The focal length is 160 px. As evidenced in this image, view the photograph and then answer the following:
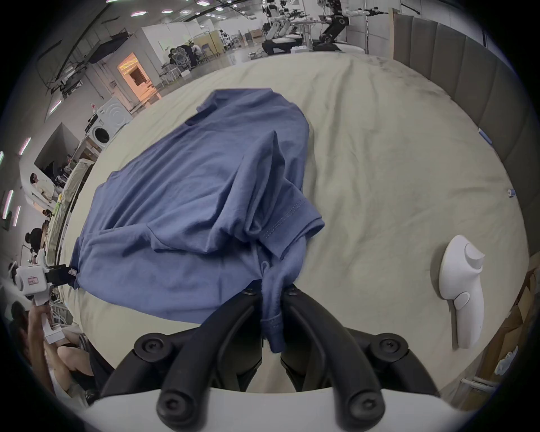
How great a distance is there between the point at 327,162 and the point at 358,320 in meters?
0.18

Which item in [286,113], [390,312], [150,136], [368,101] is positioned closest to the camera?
[390,312]

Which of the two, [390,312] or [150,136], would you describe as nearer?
[390,312]

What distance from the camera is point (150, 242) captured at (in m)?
0.15

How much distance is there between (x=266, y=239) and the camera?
0.12 m

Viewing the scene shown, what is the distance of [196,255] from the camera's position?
142 mm

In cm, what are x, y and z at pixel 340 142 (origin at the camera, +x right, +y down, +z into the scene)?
(9.9, -10.3, 19.5)

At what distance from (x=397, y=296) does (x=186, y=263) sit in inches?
8.32

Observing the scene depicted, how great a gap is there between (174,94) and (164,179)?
0.77m

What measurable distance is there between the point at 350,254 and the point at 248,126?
20.5 cm

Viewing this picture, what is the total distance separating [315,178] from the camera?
0.588 feet

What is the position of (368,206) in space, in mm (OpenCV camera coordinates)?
(107, -10, 154)

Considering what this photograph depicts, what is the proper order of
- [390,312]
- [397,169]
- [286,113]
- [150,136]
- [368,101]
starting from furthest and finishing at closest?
[150,136], [368,101], [286,113], [397,169], [390,312]

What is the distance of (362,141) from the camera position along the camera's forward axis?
0.19 metres

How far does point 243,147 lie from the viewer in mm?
184

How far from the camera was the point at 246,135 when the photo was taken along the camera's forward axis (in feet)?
0.64

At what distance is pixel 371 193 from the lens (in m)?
0.16

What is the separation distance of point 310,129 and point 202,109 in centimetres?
20.6

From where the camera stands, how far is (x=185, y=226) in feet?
0.47

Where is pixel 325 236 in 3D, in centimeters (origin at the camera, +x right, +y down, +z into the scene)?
(5.4, 2.0, 15.1)

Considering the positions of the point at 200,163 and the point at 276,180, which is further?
the point at 200,163

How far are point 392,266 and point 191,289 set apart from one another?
0.648 feet

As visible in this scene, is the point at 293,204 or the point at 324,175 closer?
the point at 293,204
